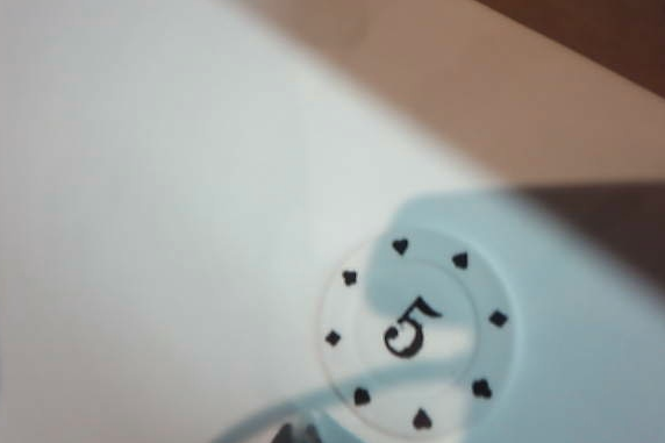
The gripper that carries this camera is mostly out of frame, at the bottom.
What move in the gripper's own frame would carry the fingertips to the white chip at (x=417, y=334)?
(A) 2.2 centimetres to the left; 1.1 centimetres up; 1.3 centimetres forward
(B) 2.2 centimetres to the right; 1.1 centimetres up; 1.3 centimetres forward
(B)
